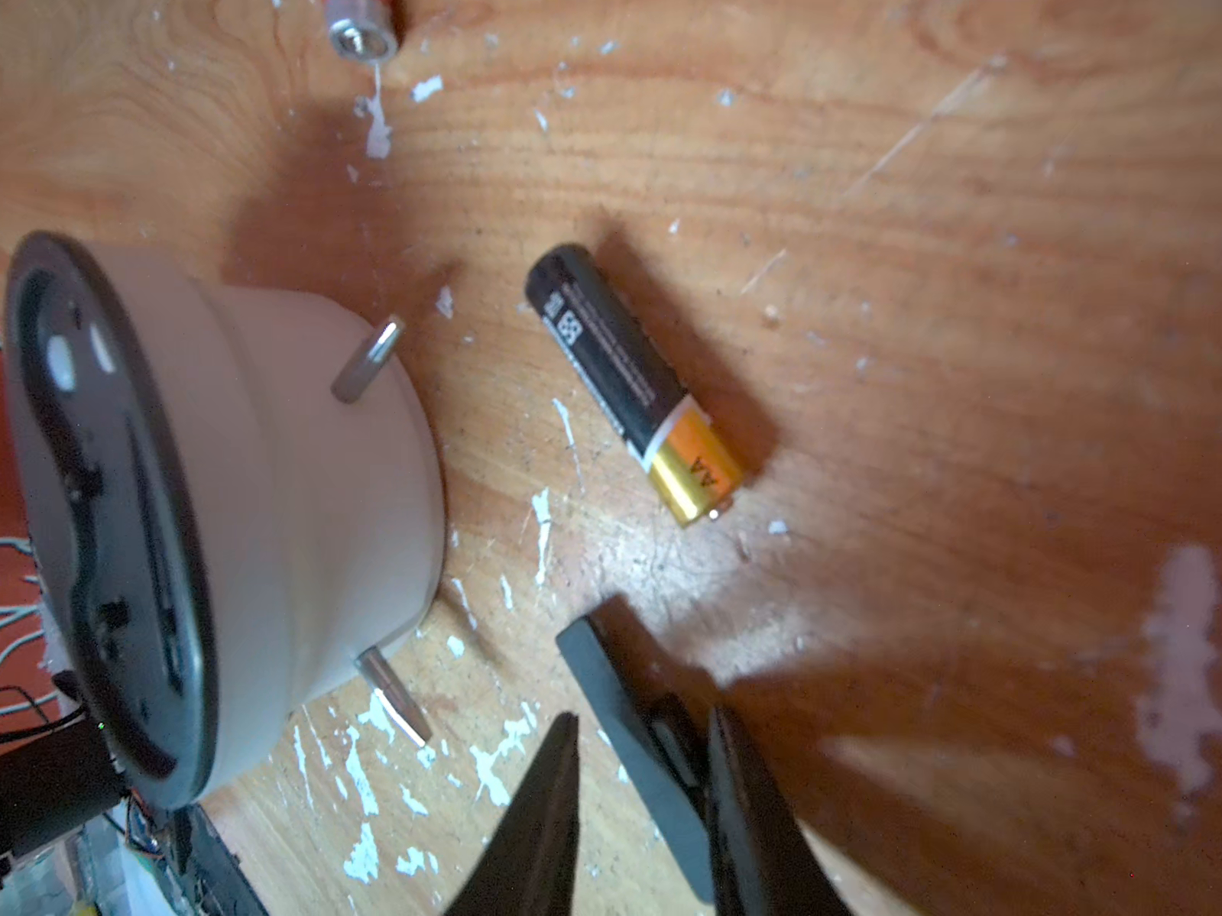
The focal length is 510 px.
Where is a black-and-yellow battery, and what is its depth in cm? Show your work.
Location: (656, 414)
Edge pixels: (545, 255), (721, 510)
Size in the image = sqrt((721 - 545)^2 + (510 - 255)^2) = 310 px
Real size ≈ 4.9 cm
Distance from the camera = focal length * real size / size in the image = 510 * 4.9 / 310 = 8.1 cm
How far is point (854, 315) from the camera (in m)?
0.074
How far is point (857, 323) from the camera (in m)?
0.074
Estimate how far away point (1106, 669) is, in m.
0.064
